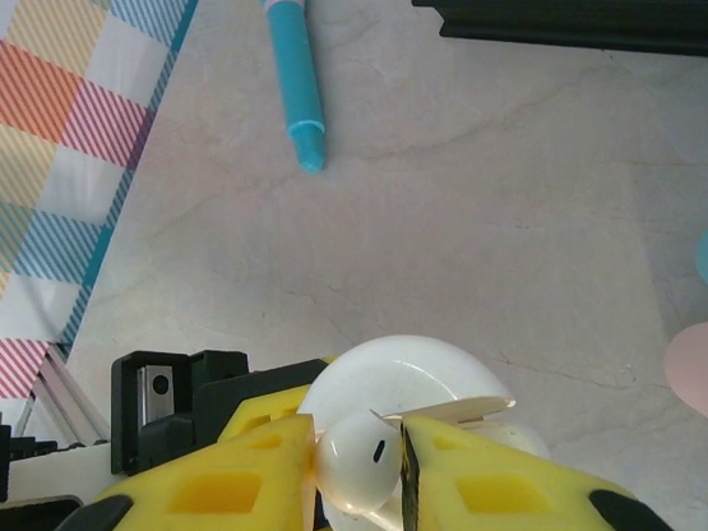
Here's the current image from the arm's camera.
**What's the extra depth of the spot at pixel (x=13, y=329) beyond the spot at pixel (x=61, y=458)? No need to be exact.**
My estimate is 52cm.

